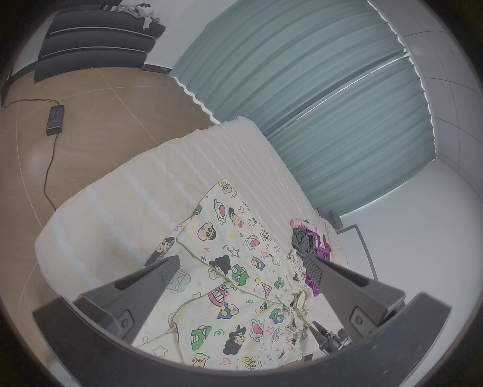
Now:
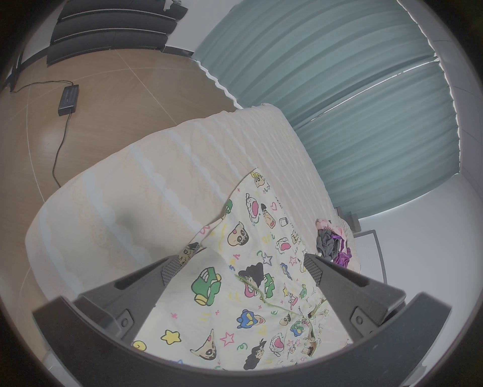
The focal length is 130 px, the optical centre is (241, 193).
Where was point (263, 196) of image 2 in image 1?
[230, 201]
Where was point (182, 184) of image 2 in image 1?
[160, 195]
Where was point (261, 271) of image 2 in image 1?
[227, 262]
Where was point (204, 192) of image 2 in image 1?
[178, 200]
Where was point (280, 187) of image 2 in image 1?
[248, 193]
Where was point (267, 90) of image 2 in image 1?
[241, 103]
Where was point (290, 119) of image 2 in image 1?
[264, 129]
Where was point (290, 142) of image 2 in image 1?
[262, 151]
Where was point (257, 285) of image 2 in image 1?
[225, 273]
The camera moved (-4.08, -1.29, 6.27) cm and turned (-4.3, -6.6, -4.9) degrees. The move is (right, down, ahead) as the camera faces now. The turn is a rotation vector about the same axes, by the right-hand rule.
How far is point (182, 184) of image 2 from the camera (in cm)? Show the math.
In image 1: (160, 195)
Lens distortion: too large to triangulate
Estimated depth: about 18.3 cm
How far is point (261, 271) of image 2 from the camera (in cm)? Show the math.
In image 1: (227, 262)
Lens distortion: too large to triangulate
Estimated depth: about 20.8 cm
